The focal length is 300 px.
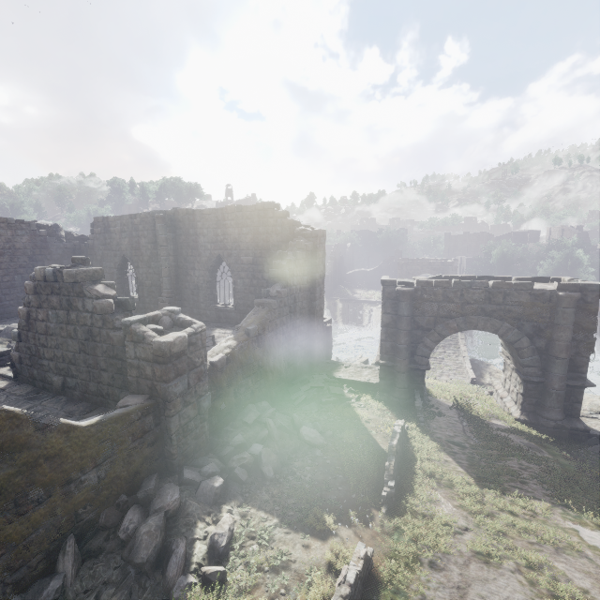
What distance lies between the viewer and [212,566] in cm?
542

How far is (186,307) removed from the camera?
64.7ft

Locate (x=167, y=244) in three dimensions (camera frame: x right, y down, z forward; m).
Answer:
(-8.36, -3.52, 18.91)

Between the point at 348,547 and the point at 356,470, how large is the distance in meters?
1.90

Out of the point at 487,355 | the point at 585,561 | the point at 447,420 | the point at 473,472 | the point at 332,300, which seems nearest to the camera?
the point at 585,561

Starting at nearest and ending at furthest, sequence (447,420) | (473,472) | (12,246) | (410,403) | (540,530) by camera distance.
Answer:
(540,530), (473,472), (447,420), (410,403), (12,246)

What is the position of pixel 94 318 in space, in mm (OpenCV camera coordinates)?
(-5595, 497, 8156)

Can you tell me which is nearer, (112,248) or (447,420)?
(447,420)

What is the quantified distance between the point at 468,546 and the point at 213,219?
56.9 ft

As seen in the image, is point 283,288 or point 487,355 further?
point 487,355

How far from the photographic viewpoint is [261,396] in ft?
37.4

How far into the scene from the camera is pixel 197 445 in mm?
7977

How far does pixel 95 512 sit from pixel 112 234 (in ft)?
65.9

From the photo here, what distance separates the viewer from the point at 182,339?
7117 mm

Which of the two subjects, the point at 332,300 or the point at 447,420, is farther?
the point at 332,300

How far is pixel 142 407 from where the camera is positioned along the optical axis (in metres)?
6.70

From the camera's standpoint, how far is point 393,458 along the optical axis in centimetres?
780

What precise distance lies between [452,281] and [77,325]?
43.6ft

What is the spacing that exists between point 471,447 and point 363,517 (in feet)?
16.2

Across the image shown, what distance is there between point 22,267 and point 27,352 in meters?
15.0

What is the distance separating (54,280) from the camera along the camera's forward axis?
8469 mm

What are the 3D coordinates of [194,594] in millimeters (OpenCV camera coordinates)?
(-1739, 4860, 4945)

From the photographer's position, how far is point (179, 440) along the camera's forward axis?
24.2 feet
